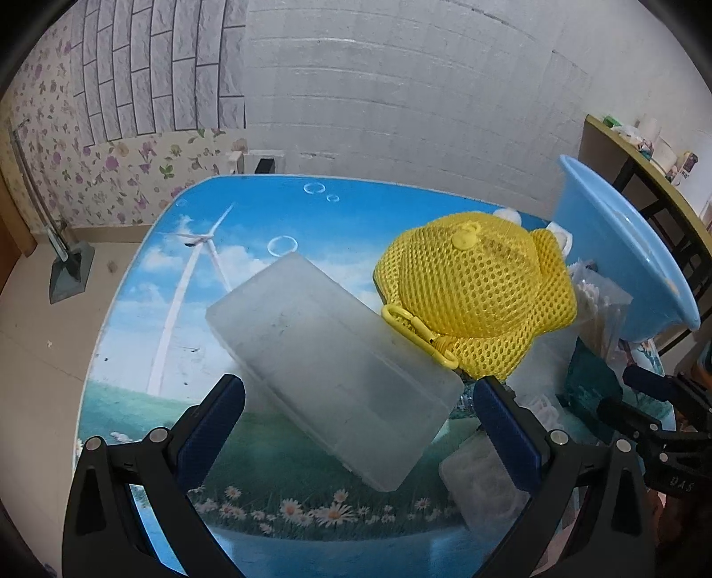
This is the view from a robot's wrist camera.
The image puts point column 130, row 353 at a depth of 12 cm.
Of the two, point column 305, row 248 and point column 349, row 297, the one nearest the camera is point column 349, row 297.
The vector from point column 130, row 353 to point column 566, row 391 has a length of 28 cm.
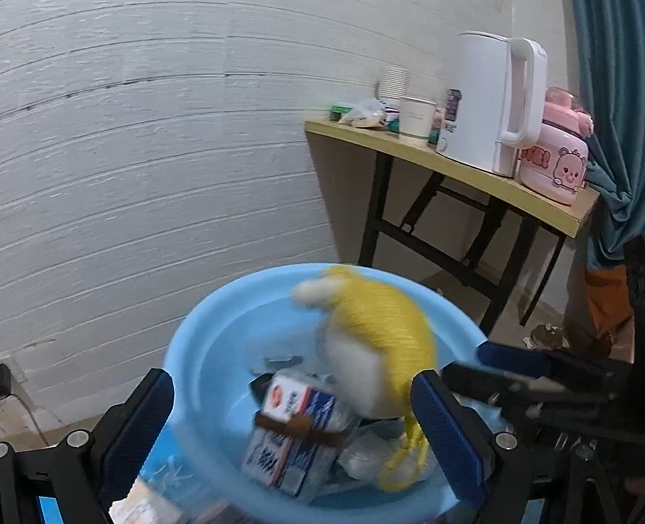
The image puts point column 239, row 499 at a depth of 12 cm.
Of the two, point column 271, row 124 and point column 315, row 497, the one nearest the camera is point column 315, row 497.
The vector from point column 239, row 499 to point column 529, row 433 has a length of 14 cm.
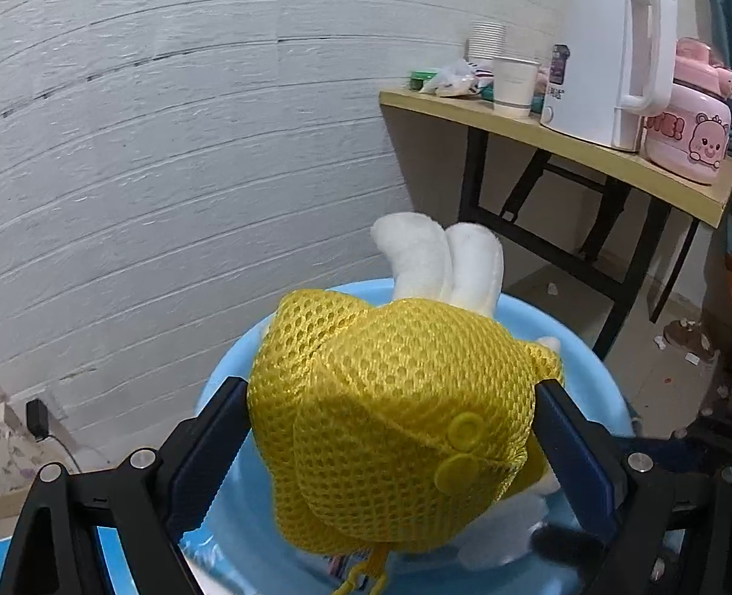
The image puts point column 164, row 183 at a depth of 50 cm.
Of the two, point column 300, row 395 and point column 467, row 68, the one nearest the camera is point column 300, row 395.
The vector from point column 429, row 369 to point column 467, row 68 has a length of 61 cm.
